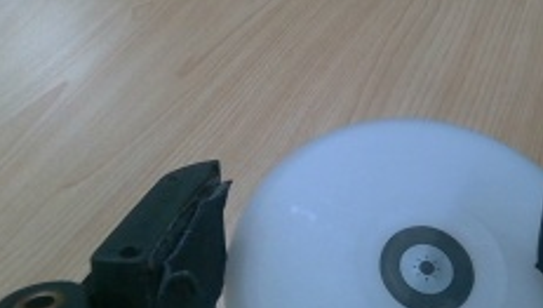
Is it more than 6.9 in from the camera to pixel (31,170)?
yes
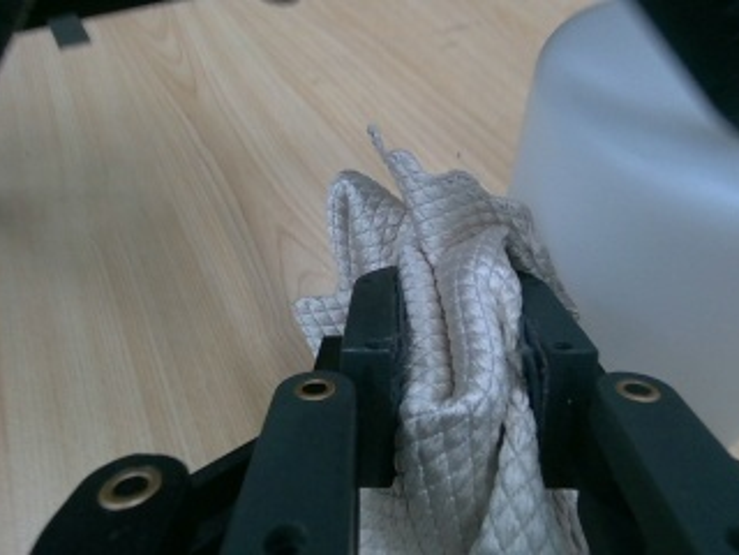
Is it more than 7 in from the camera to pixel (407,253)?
no
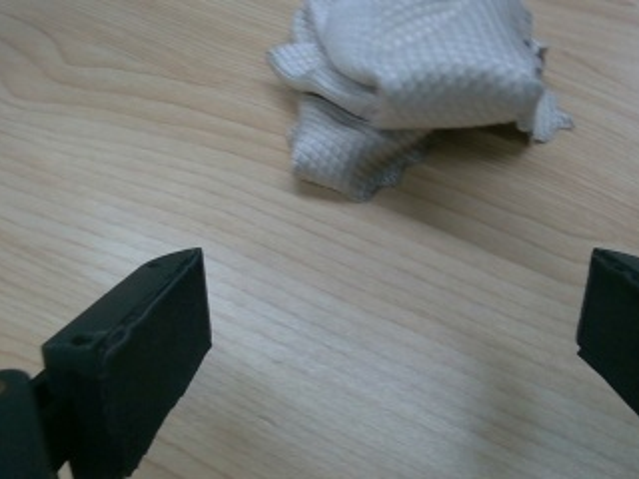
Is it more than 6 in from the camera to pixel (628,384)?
no
